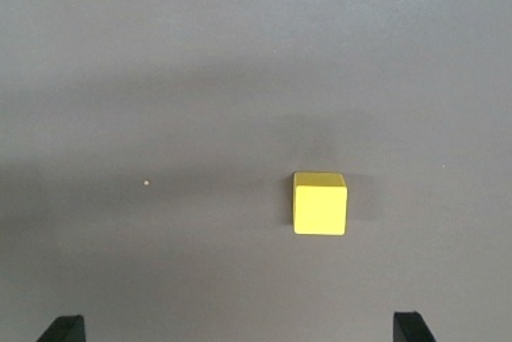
the yellow block width (real) (inches): 2
depth to the yellow block (inches): 20
